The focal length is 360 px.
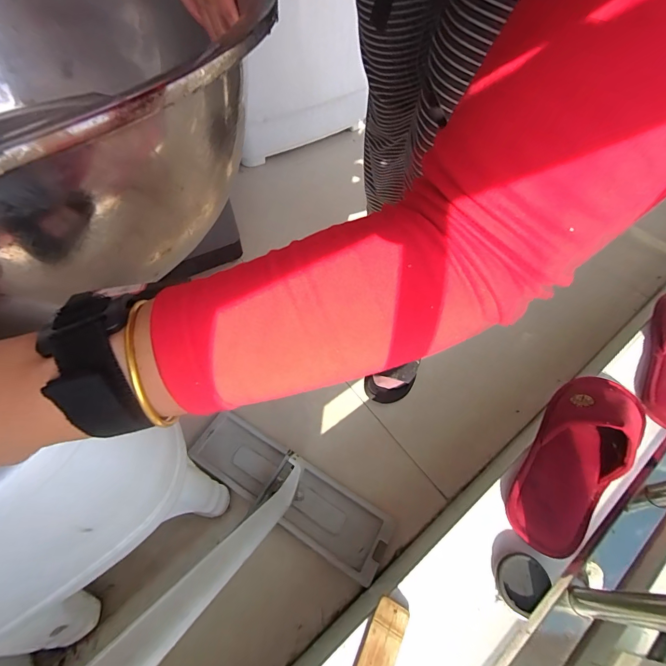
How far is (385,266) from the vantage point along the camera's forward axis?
0.142 m

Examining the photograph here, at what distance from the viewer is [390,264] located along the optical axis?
5.58 inches

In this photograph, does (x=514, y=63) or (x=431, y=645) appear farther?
(x=431, y=645)

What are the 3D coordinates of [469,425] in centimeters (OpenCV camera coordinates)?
(30.5, 20.3, 81.5)

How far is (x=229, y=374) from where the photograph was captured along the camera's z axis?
5.96 inches

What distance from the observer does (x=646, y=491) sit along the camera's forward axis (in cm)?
35.0

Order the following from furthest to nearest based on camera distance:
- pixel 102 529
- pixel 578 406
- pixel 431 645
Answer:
pixel 578 406, pixel 431 645, pixel 102 529

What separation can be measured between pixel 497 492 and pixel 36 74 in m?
0.824

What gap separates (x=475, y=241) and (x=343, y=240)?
0.053 meters

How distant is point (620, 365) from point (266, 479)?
2.185ft

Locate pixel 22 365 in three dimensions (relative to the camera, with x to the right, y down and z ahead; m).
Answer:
(-0.125, 0.012, 0.150)

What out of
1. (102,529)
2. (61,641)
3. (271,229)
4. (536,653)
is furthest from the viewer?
(271,229)

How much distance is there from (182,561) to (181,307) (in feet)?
2.335

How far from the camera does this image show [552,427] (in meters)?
0.506

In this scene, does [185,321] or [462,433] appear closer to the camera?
[185,321]

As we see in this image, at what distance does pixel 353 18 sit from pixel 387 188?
0.794m

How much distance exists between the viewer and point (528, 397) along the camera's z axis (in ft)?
2.801

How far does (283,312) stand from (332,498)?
2.137 feet

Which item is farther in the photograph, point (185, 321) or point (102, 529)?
point (102, 529)

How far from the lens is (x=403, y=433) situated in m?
0.801

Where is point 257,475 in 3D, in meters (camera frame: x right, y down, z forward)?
(-0.147, 0.278, 0.735)

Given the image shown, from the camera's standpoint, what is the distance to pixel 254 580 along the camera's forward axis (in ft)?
2.248

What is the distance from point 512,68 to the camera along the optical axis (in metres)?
0.113
